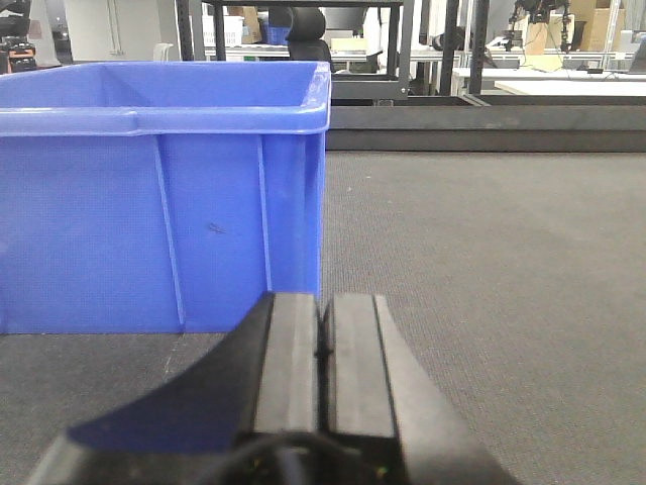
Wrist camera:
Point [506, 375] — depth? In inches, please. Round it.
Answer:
Looks like 14 in.
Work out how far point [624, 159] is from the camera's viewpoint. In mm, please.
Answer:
The camera is 917 mm from point [624, 159].
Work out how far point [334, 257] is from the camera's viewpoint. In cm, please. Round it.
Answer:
Depth: 53 cm.
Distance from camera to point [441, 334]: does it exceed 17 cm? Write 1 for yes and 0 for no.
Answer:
1
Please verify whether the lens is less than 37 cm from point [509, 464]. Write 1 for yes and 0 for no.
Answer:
1
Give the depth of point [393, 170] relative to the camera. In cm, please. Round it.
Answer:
The depth is 85 cm.
